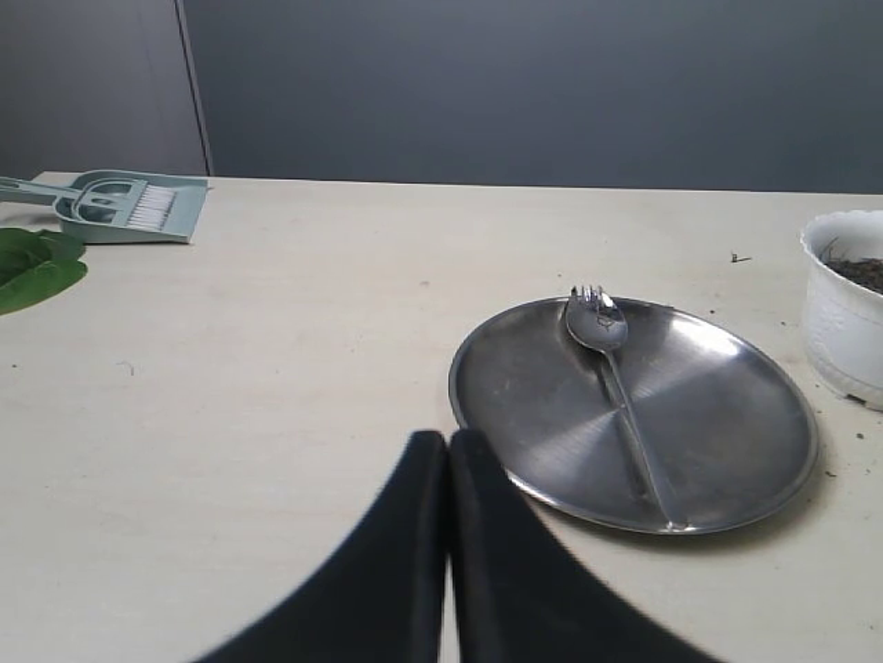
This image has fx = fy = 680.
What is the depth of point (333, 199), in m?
0.655
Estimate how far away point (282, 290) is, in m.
0.513
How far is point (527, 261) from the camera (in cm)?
55.9
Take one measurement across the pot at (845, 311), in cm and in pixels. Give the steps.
Real span ≈ 11.7 cm
Edges: (842, 212), (842, 394)
Span in pixels = 394 - 212 = 182 px
